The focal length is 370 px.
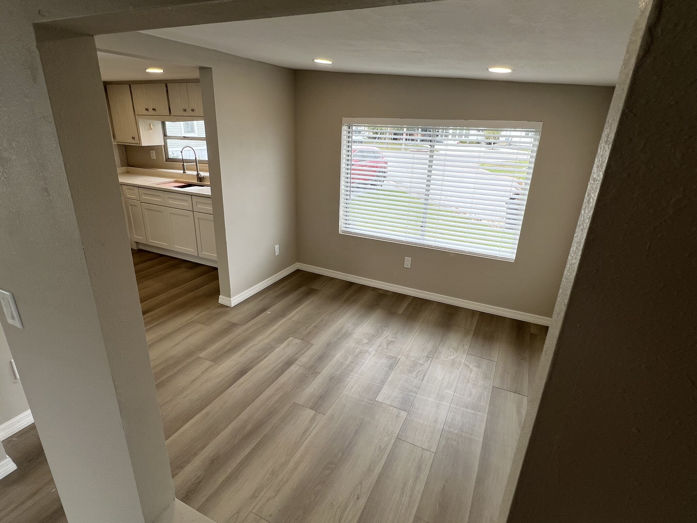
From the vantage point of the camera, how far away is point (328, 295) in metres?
3.88

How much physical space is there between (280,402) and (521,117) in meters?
2.88

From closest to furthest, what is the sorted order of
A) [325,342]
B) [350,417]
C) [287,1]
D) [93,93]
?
[287,1]
[93,93]
[350,417]
[325,342]

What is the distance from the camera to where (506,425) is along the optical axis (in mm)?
2309

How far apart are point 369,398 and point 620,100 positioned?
235 centimetres

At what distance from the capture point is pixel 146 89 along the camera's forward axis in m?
4.50

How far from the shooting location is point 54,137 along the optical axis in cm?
81

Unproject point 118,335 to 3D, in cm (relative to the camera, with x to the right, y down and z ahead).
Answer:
(-66, 21, 105)

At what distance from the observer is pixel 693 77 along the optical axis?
0.36 m

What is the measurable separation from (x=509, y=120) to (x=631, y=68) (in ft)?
9.89

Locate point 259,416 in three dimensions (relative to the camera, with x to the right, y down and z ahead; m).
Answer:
(-0.56, 0.97, 2.29)

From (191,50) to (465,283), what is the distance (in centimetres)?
306

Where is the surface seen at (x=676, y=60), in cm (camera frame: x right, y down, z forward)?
(33, -20, 37)

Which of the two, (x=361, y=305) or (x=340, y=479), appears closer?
(x=340, y=479)

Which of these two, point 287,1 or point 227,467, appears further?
point 227,467

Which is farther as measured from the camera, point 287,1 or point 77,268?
point 77,268

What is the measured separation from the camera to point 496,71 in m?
2.38

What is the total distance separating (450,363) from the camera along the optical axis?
287cm

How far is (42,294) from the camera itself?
1055mm

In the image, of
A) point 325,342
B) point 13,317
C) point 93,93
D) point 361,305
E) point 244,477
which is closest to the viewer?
point 93,93

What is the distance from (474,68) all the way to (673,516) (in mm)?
2487

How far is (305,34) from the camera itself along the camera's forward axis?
169 cm

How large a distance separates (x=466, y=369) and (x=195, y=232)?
3.34 meters
